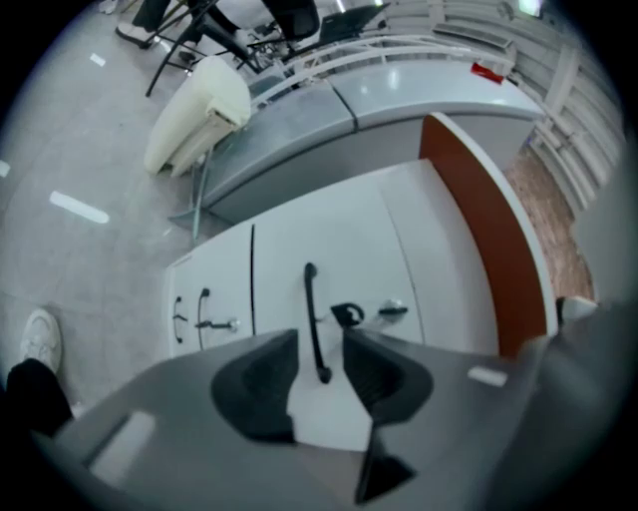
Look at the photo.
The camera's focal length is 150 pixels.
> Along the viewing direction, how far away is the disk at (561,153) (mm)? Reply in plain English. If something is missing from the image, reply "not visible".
not visible
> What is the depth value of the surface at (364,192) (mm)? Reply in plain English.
Along the camera's viewing axis, the surface at (364,192) is 162mm out.
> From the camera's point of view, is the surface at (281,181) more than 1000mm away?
no
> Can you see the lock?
yes
